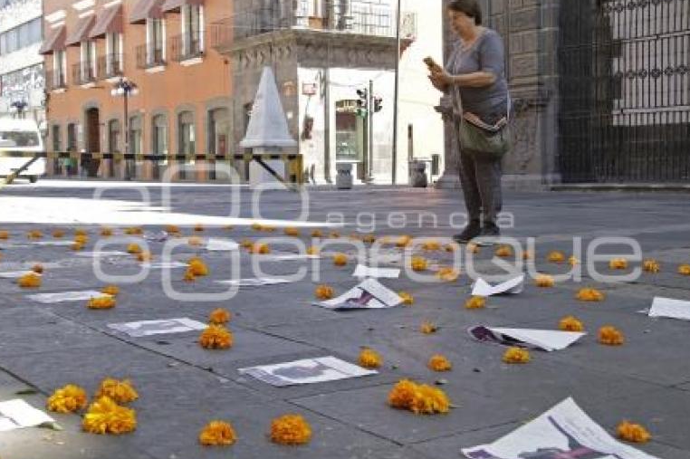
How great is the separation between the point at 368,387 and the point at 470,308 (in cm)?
176

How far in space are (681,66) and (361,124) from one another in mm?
18719

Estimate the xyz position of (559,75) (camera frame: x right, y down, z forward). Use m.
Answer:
(4.50, -3.23, 19.28)

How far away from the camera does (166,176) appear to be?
130 ft

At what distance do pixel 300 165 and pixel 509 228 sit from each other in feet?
48.3

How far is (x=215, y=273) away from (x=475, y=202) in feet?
9.20

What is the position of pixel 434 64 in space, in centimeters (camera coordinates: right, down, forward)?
(68, -126, 704)

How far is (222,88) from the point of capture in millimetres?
38248

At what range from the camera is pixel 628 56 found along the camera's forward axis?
64.3 ft

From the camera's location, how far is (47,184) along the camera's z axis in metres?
34.0

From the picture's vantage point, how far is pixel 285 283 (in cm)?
584

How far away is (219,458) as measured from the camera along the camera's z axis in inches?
95.1

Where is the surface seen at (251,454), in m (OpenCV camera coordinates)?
(-0.25, 0.60, 2.45)

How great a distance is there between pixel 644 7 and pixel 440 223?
10.0 metres

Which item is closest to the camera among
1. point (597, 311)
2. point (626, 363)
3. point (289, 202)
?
point (626, 363)

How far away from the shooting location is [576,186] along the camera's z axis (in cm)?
1878

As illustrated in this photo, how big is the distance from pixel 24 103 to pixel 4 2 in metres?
9.20

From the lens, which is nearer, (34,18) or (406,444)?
(406,444)

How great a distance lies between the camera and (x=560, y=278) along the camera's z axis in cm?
600

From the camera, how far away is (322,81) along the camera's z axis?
34.0 metres

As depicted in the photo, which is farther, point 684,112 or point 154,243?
point 684,112

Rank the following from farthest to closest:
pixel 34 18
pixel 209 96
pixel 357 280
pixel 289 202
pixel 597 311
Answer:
pixel 34 18 → pixel 209 96 → pixel 289 202 → pixel 357 280 → pixel 597 311
